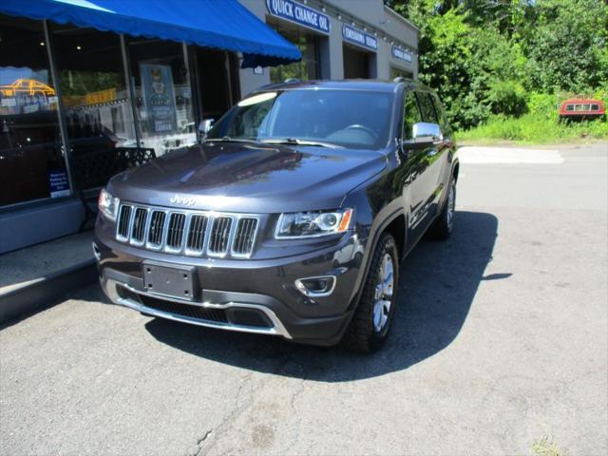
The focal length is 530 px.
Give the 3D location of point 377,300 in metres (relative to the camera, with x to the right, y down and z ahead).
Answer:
(0.49, 0.48, 3.47)

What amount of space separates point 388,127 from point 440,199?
1728 millimetres

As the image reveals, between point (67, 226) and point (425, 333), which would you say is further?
point (67, 226)

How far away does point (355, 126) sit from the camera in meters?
4.21

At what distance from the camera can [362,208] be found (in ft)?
10.3

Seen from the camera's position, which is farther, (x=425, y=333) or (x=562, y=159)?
(x=562, y=159)

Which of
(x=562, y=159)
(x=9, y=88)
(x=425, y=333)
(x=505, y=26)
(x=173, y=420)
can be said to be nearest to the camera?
(x=173, y=420)

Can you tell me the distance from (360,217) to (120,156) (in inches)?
187

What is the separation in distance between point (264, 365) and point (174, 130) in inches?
256

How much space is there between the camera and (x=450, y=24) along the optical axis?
81.9 feet

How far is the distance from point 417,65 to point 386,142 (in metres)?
22.1

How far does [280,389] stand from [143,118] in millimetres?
6317

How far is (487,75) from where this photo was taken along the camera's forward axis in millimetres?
23375

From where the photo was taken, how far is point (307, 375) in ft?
10.9

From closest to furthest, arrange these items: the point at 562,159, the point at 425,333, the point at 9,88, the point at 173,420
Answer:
the point at 173,420, the point at 425,333, the point at 9,88, the point at 562,159

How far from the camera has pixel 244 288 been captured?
2871 millimetres

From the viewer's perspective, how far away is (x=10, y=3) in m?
4.12

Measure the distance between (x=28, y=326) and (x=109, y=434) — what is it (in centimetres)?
176

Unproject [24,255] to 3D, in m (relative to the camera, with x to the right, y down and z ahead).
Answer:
(-2.80, 0.27, 5.27)

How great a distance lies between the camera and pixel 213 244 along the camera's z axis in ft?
9.72

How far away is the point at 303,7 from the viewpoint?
12.4 metres

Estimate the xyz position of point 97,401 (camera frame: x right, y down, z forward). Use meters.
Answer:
(-1.20, 1.01, 3.06)
